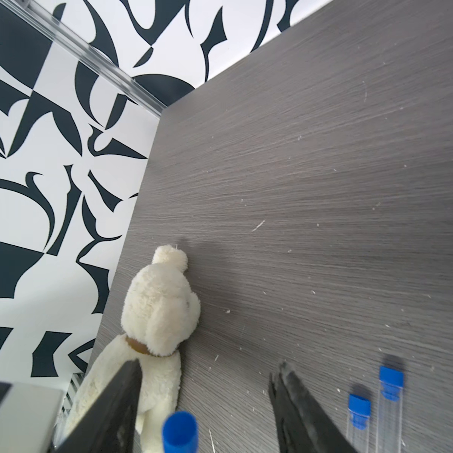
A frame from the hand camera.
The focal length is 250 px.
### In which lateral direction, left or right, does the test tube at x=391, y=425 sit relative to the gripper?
Right for the test tube at x=391, y=425.

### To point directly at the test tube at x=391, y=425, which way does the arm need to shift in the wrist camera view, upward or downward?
That's a move down.

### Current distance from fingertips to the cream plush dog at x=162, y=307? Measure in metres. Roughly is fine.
The gap is 0.23 metres.

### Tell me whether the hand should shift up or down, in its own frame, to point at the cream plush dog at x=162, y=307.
It's down in the gripper's frame.

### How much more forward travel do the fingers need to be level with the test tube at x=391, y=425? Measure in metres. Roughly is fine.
Something like 0.05 metres.

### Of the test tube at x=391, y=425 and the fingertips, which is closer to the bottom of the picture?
The test tube at x=391, y=425 is closer to the bottom edge than the fingertips.

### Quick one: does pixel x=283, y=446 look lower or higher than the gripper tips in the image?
Pixel x=283, y=446 is lower in the image.

